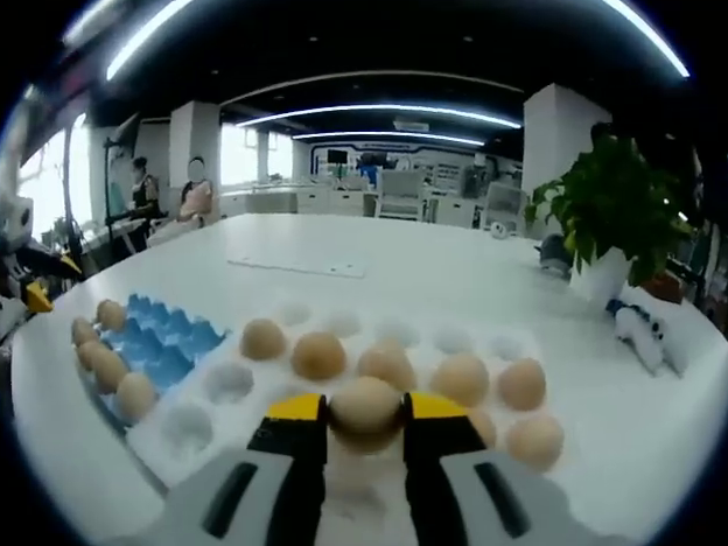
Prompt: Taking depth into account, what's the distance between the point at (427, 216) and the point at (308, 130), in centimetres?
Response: 501.3

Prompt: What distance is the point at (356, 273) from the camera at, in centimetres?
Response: 42.6

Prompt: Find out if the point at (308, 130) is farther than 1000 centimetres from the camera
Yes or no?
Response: No

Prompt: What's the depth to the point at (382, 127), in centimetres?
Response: 547.5

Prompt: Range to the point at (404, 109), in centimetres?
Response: 406.4

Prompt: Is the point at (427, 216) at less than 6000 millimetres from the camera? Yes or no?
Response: Yes

